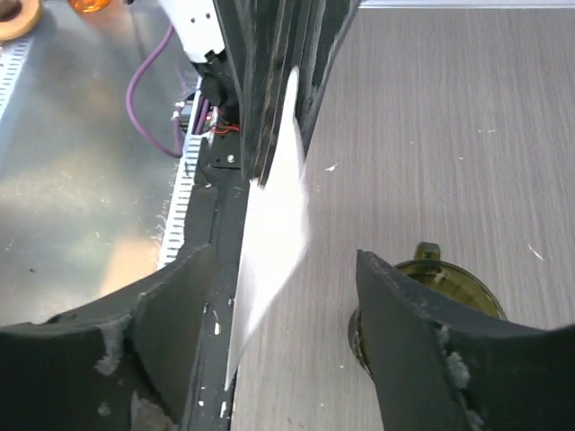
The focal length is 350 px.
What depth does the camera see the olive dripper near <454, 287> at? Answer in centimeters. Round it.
26 cm from the camera.
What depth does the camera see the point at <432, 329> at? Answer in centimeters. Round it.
7 cm from the camera.
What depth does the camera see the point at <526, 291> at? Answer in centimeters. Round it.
44 cm from the camera.
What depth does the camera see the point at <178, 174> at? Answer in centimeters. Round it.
53 cm from the camera.
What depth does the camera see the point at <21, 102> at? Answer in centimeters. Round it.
61 cm from the camera.
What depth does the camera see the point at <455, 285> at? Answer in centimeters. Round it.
26 cm from the camera.
